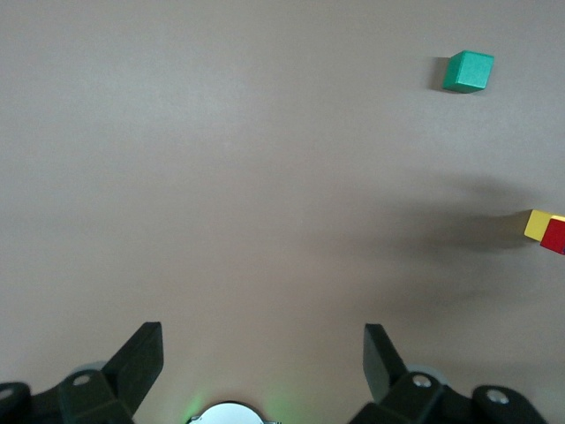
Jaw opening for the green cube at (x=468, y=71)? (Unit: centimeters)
About 6.8 centimeters
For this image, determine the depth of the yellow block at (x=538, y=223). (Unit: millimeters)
About 599 millimeters
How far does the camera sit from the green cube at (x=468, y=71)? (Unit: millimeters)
About 525 millimeters
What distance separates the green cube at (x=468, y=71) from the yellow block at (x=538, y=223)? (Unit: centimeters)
About 29.7 centimeters
